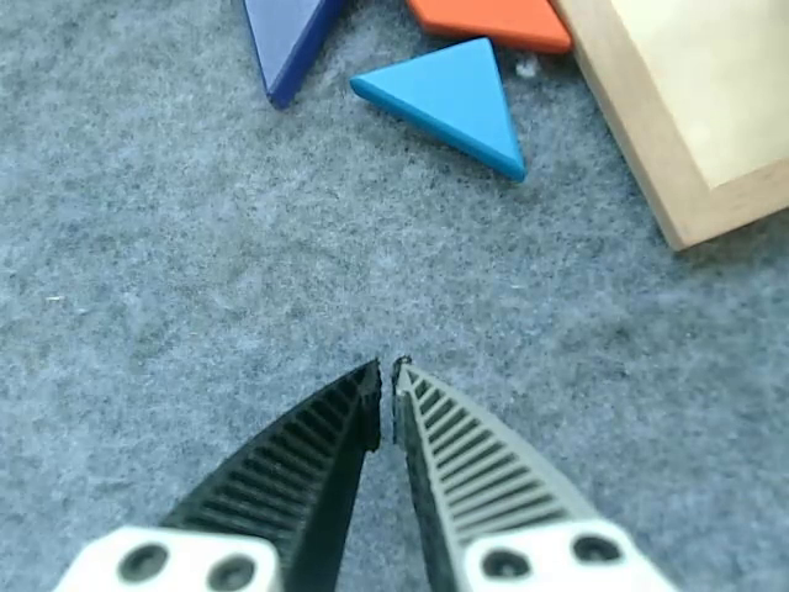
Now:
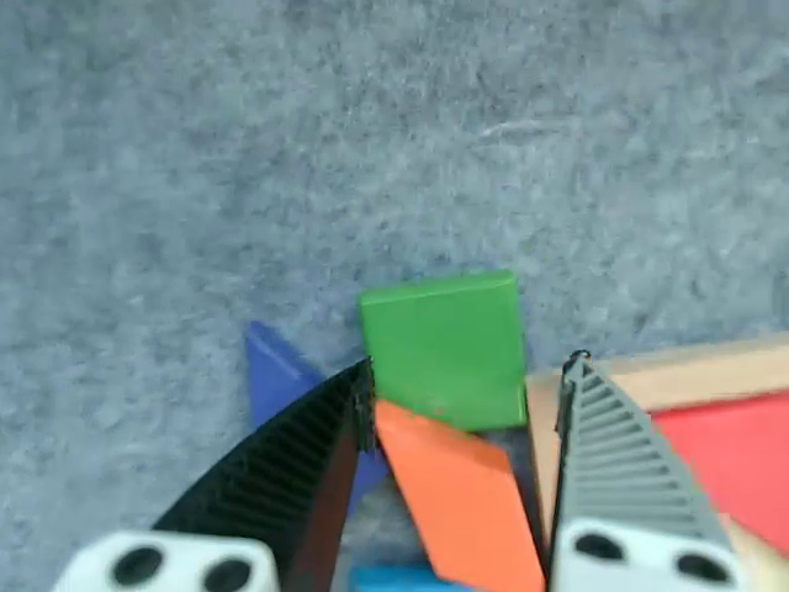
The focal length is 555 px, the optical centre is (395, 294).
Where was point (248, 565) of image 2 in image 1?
on the gripper
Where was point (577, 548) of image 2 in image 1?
on the gripper
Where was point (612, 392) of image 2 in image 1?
on the gripper
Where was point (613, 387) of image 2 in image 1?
on the gripper
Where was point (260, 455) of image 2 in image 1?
on the gripper
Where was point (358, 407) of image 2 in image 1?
on the gripper
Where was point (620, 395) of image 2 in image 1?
on the gripper
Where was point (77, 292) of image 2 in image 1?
out of view
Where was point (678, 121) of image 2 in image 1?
out of view
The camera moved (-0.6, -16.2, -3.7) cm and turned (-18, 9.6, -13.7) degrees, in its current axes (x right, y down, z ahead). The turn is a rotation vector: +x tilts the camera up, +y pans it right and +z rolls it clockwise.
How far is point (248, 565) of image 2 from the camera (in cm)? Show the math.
Match in image 1: it moves with the camera, so can't triangulate
Depth ≈ 7.1 cm
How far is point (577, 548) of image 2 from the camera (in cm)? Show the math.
Match in image 1: it moves with the camera, so can't triangulate
Depth ≈ 7.1 cm
